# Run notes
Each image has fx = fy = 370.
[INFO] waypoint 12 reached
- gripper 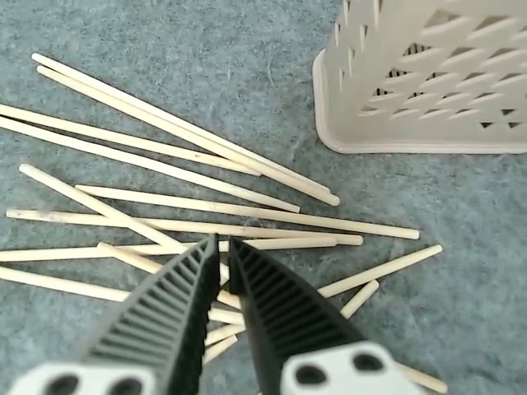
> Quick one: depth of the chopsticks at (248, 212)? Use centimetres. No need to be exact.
approx. 21 centimetres
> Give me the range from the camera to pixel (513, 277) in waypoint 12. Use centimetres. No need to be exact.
approx. 22 centimetres
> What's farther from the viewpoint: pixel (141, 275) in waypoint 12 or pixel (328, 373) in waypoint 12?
pixel (141, 275) in waypoint 12
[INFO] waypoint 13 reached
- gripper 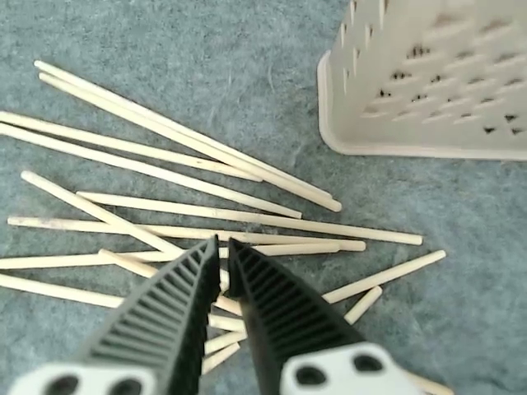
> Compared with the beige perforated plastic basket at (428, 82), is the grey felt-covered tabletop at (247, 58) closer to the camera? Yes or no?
no
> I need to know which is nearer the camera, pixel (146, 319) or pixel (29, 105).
pixel (146, 319)
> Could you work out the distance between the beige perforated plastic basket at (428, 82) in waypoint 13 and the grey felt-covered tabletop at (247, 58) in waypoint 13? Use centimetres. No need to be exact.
approx. 12 centimetres
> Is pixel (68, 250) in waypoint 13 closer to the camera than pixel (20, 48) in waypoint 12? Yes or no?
yes
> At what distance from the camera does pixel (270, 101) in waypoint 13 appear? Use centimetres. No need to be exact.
approx. 23 centimetres
